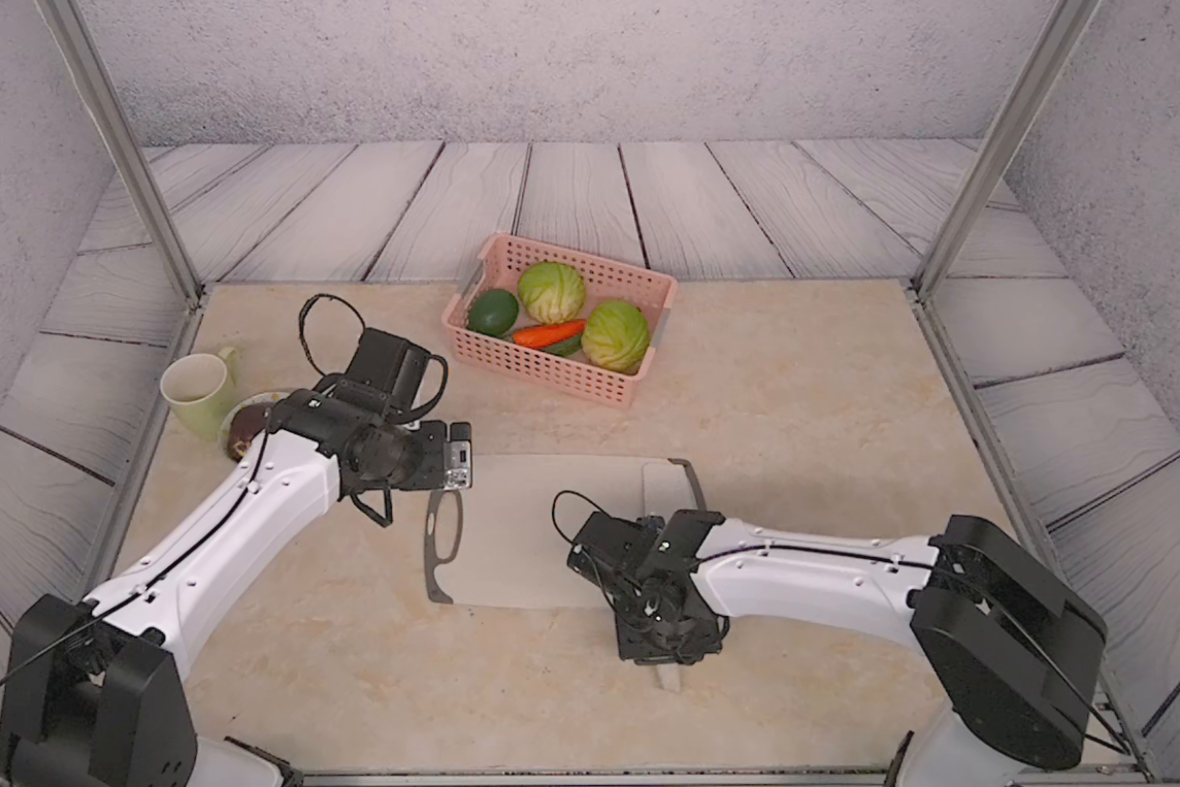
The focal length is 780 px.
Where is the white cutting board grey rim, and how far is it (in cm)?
(533, 506), 75.0 cm
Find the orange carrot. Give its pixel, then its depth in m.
(535, 338), 1.129 m
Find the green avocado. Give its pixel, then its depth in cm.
(492, 310), 114.4 cm
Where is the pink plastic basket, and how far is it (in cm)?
(504, 259), 122.1 cm
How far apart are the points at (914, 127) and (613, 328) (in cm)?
49.3
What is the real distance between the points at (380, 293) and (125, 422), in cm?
41.0
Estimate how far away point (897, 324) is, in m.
1.192
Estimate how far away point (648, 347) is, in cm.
105.4
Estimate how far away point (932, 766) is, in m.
0.583
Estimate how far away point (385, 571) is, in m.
0.926
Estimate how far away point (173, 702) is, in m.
0.431
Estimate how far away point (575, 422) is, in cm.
107.3
